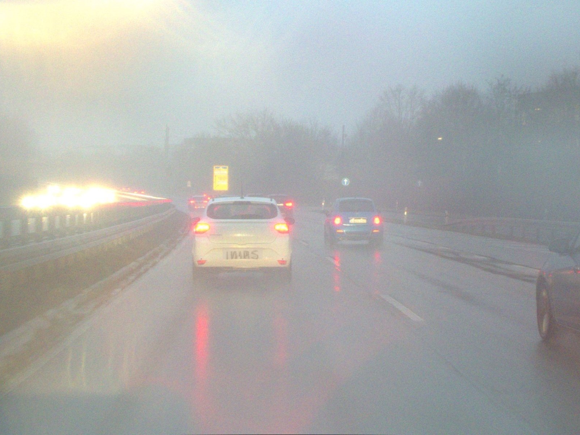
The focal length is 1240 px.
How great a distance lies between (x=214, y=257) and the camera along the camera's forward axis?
795 inches

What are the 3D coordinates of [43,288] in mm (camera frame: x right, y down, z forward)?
(-3678, 1056, 18529)

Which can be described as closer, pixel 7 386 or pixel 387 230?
pixel 7 386

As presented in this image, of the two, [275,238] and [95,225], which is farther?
[95,225]

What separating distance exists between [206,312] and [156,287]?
3.00 ft

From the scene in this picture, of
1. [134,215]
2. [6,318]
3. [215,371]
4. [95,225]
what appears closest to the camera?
[6,318]

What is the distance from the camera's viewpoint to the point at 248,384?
65.7ft

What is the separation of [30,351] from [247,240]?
8.49 metres

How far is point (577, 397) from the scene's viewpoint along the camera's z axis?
9456mm

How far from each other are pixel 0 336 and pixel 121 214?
1868cm

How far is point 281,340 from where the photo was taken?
20254 millimetres

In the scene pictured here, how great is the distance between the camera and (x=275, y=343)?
20.3 meters

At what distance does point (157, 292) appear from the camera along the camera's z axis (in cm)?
2004

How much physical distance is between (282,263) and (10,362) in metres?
9.43

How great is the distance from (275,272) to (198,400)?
2398 mm

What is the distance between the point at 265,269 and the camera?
20220 millimetres

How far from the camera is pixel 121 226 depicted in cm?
3083

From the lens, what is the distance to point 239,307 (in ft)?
66.0

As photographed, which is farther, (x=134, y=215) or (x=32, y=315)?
(x=134, y=215)

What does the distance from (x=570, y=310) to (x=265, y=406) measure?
8.80 meters

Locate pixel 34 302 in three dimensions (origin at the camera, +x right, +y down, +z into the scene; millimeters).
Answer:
(-3383, 1113, 16401)

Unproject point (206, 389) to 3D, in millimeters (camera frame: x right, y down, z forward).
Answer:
(-1332, 2730, 19903)

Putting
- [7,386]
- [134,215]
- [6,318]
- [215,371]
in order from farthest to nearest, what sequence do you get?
[134,215]
[215,371]
[6,318]
[7,386]
